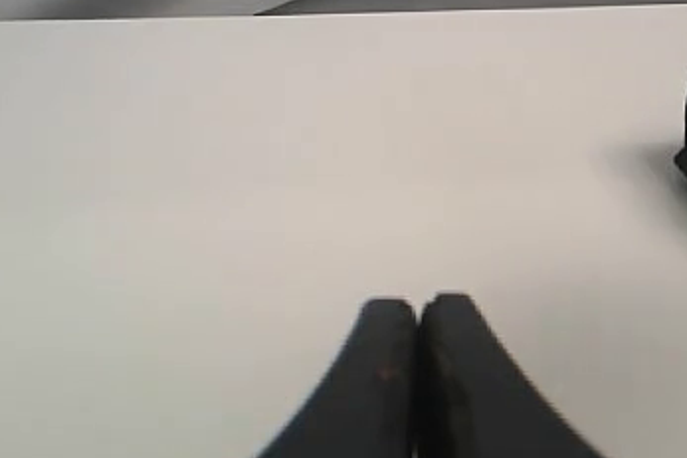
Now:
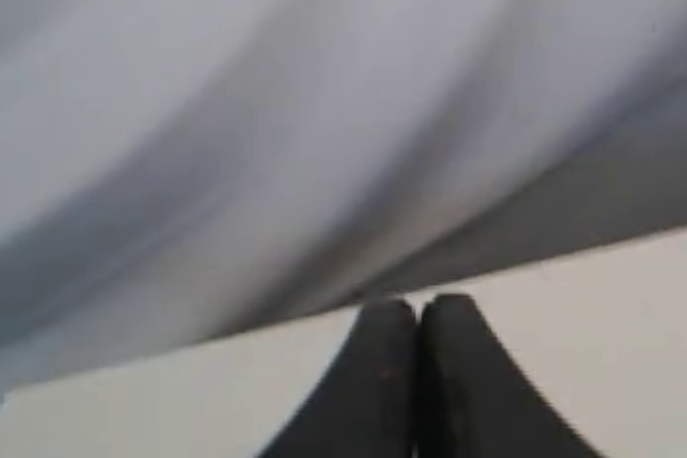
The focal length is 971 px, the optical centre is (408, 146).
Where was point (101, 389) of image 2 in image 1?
out of view
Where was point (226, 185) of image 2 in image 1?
out of view
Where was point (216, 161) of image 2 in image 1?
out of view
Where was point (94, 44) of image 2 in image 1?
out of view
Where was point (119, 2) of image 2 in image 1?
out of view
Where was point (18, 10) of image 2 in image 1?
out of view
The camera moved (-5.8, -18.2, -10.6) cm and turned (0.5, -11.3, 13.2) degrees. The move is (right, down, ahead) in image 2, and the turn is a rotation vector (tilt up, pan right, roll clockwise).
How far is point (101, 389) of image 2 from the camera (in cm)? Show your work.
In image 1: out of view, so can't triangulate
Estimated depth ~ 83.2 cm
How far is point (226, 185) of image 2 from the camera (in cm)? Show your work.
In image 1: out of view, so can't triangulate
Estimated depth ~ 105.3 cm
